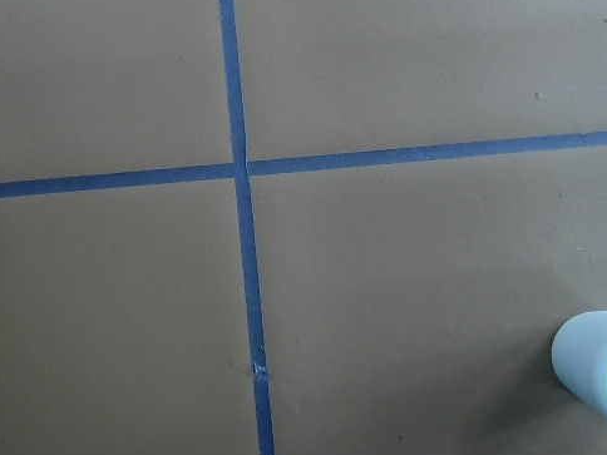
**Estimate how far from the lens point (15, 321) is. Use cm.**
36.6 centimeters

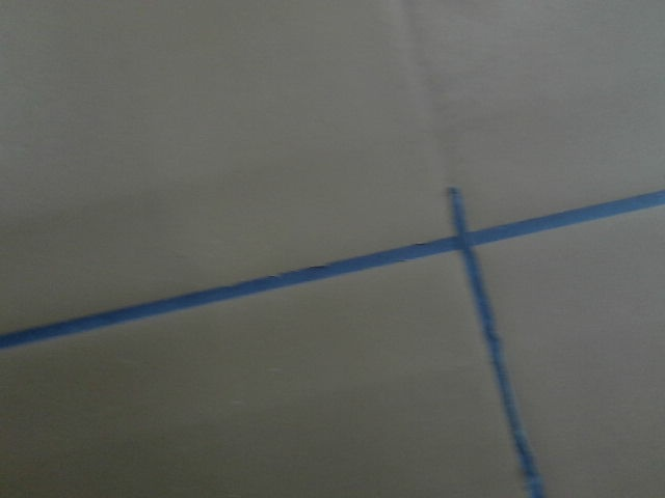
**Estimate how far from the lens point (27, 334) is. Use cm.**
32.7 centimeters

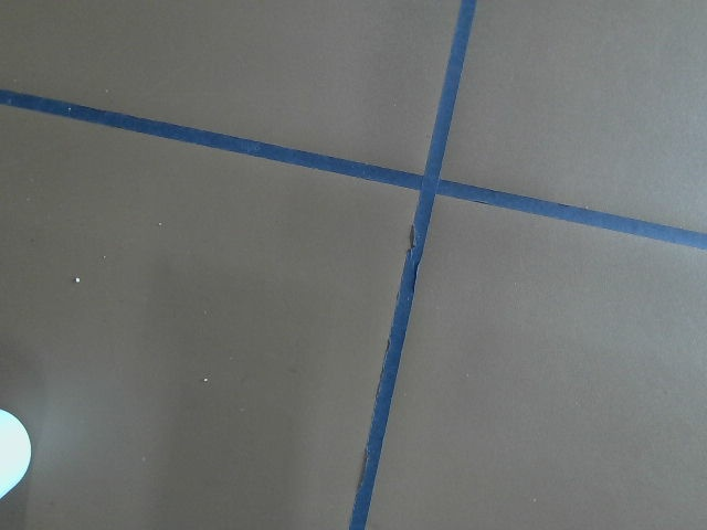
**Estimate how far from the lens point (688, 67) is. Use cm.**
33.8 centimeters

